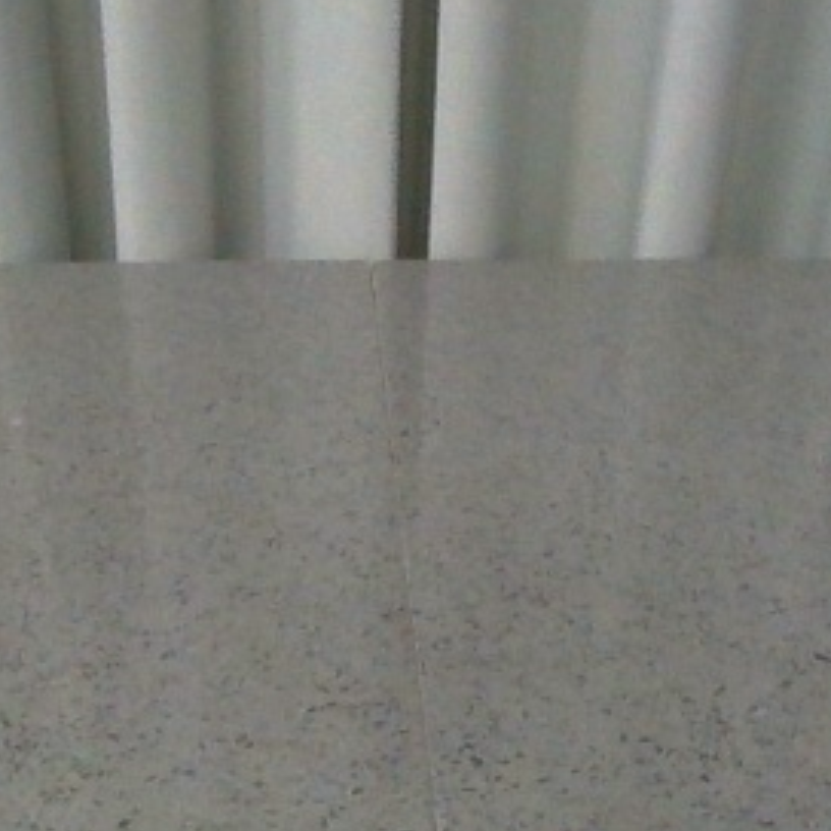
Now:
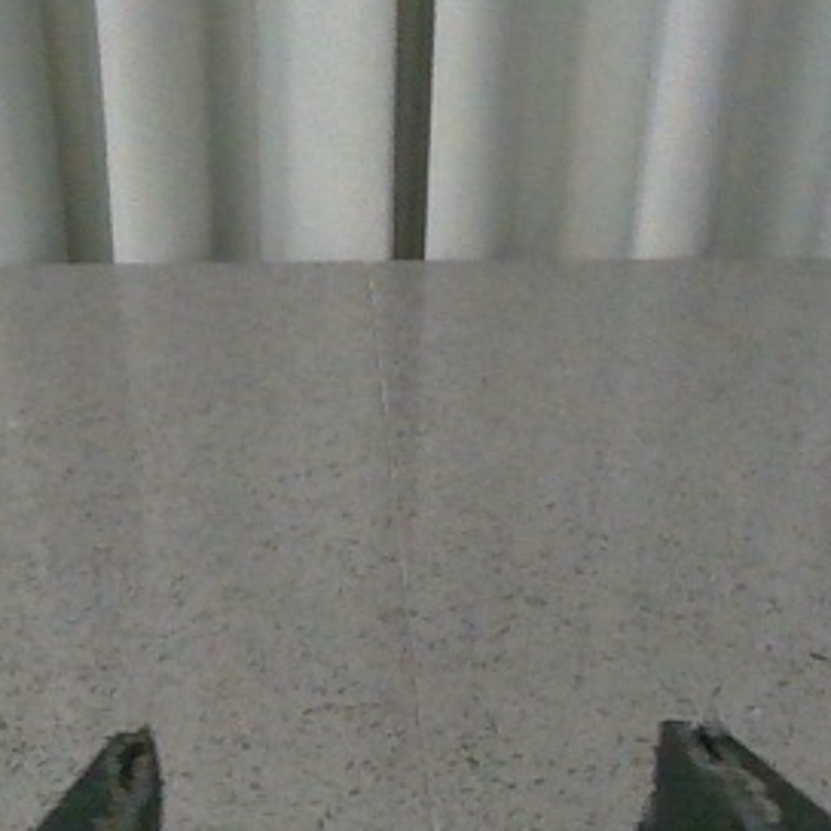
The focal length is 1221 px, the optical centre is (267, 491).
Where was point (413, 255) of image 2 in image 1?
[417, 254]
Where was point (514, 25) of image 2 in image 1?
[519, 25]
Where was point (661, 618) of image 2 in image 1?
[664, 618]
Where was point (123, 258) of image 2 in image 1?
[127, 256]
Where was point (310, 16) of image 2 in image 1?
[314, 15]
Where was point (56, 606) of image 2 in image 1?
[59, 603]
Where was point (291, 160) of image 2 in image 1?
[295, 159]
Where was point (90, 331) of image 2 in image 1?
[93, 329]
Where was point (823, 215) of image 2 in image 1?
[827, 217]
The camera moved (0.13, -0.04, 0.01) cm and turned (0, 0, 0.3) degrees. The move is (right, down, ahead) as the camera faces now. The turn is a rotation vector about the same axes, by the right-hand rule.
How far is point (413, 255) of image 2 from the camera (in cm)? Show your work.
In image 1: (417, 254)
Lens distortion: small
Corrected for the turn = (417, 254) rotated by (0, 0, -0.3) degrees = (416, 253)
Parallax in x = 416 - 413 = 3 px, too small to triangulate
Depth by eye ≈ 71.5 cm
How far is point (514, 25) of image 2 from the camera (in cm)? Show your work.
In image 1: (519, 25)
Lens distortion: small
Corrected for the turn = (519, 25) rotated by (0, 0, -0.3) degrees = (517, 24)
Parallax in x = 517 - 514 = 3 px, too small to triangulate
Depth by eye ≈ 63.8 cm
